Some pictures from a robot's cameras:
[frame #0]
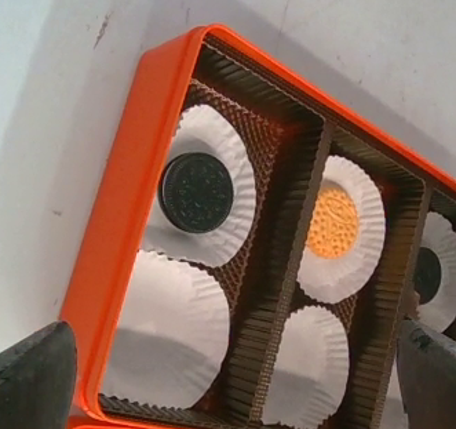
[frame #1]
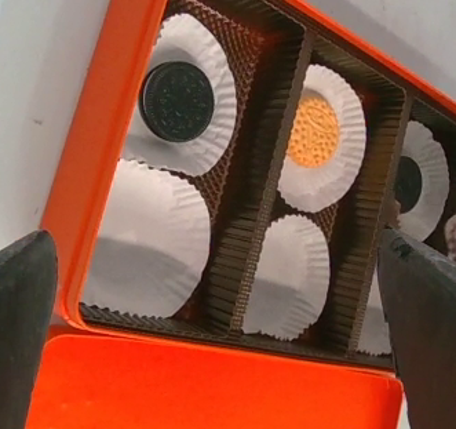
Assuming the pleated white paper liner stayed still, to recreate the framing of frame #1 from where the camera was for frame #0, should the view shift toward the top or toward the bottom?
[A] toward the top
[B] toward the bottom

B

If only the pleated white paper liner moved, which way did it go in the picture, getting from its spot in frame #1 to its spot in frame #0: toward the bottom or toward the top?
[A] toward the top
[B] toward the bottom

B

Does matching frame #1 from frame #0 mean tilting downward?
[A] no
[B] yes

B

